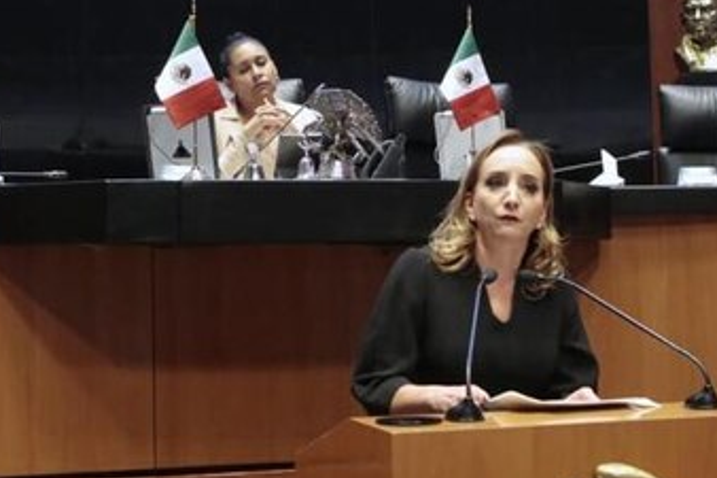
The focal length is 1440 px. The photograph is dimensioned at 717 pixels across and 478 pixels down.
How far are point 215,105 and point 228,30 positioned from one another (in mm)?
3296

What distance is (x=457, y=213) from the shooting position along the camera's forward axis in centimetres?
295

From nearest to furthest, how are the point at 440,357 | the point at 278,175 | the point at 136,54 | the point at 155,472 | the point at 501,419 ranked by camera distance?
1. the point at 501,419
2. the point at 440,357
3. the point at 155,472
4. the point at 278,175
5. the point at 136,54

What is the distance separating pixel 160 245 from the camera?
3334mm

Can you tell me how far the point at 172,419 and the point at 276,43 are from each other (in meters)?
3.88

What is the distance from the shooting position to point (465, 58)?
14.1 ft

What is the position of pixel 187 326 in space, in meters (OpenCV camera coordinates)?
(-0.40, 0.20, 3.38)

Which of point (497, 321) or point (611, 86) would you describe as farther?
point (611, 86)

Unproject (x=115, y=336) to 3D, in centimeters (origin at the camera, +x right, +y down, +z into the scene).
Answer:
(-56, 23, 332)

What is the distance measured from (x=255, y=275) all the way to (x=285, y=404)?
32cm

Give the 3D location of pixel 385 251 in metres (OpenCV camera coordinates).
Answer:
(0.06, 0.03, 3.51)

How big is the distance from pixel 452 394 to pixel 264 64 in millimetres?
2301

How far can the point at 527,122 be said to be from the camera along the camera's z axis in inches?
280

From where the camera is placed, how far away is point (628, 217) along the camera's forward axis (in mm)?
3601

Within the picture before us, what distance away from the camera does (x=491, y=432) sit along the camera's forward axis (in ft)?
7.26

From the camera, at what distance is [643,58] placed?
729 cm

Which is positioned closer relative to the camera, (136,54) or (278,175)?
(278,175)

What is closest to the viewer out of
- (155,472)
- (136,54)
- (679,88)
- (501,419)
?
(501,419)

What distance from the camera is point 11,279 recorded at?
325 centimetres

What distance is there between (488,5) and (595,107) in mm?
731

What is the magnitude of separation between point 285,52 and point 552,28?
4.43 ft

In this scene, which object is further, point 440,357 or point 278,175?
point 278,175

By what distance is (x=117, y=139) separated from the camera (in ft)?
21.9
